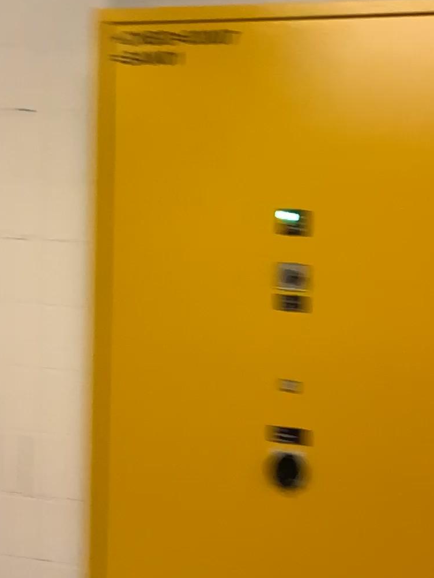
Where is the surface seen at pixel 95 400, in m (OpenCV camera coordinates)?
(-0.28, 0.26, 2.16)

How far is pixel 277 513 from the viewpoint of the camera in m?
1.75

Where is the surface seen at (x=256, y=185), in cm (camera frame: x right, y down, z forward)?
(7, -19, 169)

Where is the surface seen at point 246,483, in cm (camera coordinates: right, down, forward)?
(6, 36, 176)

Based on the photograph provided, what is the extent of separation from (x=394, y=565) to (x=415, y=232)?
0.60 metres

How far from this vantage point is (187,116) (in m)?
1.72

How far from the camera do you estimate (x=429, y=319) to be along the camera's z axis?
5.39 feet

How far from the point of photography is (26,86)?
213 centimetres

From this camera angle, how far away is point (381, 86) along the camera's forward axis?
1616 mm

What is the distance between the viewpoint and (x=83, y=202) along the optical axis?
2.12 m

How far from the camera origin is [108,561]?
186 centimetres

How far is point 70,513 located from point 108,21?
1.14m

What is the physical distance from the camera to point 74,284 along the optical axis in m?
2.15

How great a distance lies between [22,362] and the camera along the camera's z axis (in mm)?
2203
